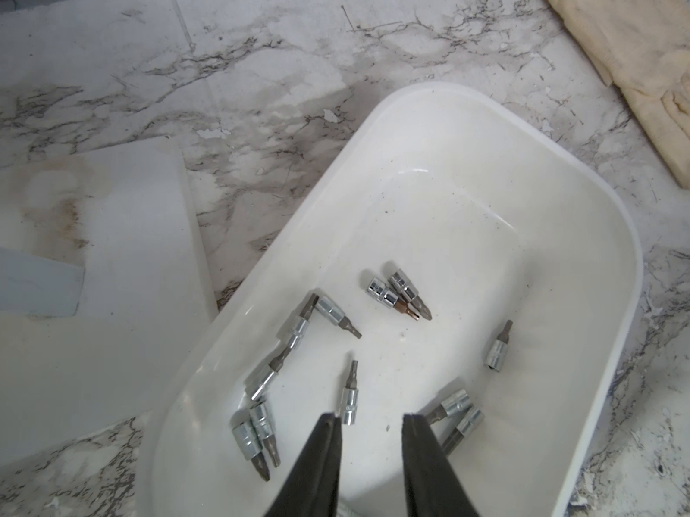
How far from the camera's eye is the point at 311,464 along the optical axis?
2.80 inches

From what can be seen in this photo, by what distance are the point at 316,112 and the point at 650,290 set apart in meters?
0.291

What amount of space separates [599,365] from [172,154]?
264mm

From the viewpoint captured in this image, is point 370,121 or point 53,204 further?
point 53,204

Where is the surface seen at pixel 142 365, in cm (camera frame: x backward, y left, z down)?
(-16.6, 10.9, 5.4)

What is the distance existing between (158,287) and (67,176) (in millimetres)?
86

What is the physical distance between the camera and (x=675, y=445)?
0.184 meters

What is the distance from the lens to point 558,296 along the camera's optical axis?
183mm

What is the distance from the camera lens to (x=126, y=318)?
172 mm

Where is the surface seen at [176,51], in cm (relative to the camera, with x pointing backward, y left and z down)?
(-22.8, 12.3, -14.3)

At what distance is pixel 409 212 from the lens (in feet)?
0.674

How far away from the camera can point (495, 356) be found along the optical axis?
0.605ft

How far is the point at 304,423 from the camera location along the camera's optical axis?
6.80 inches

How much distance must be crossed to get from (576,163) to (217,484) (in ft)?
0.840

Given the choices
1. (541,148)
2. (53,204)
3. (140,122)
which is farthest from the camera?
(140,122)

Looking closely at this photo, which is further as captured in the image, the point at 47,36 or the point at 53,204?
the point at 47,36

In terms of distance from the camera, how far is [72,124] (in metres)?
0.212
